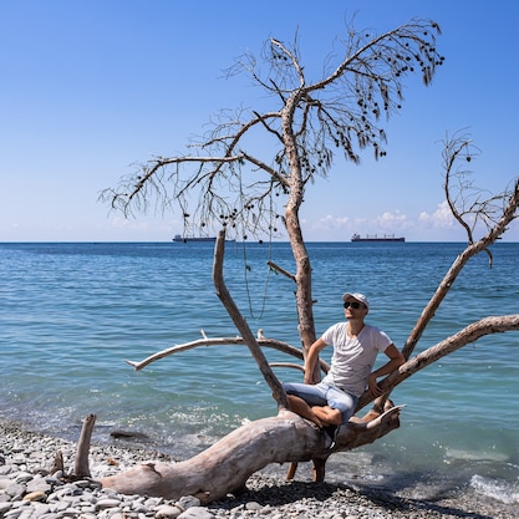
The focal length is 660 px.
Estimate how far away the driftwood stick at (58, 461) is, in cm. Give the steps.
Opposite edges: (57, 451), (57, 472)
Physical size ≈ 17.8 cm
Size in pixels = 472 - 451 = 21 px
Depth = focal length · physical size / size in pixels = 660 · 17.8 / 21 = 559.4 cm
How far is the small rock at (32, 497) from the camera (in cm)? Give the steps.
Opposite edges: (22, 499), (46, 494)
Physical size ≈ 18.5 cm
Size in pixels = √((46 - 22)² + (499 - 494)²) = 25 px
Depth = focal length · physical size / size in pixels = 660 · 18.5 / 25 = 488.4 cm
